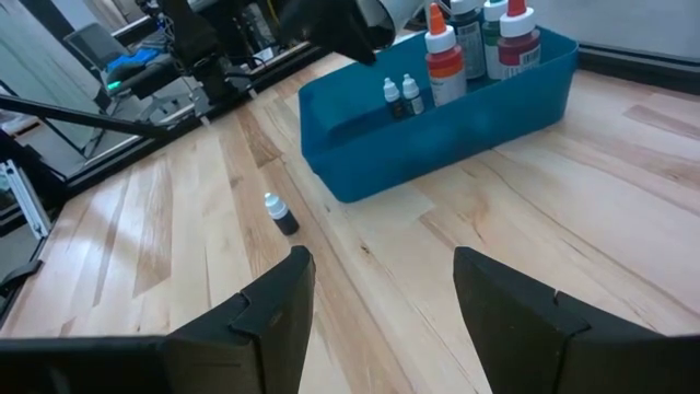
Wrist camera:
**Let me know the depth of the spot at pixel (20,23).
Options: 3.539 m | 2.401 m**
3.539 m

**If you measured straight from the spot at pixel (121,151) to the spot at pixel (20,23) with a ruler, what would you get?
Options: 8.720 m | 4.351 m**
4.351 m

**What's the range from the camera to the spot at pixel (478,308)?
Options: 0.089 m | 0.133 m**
0.089 m

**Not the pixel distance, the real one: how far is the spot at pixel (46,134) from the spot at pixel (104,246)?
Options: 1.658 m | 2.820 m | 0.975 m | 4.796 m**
4.796 m

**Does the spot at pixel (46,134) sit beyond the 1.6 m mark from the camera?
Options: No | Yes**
Yes

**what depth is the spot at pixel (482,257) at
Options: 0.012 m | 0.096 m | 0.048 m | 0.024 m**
0.096 m

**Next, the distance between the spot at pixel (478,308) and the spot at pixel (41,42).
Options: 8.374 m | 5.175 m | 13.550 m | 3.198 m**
5.175 m

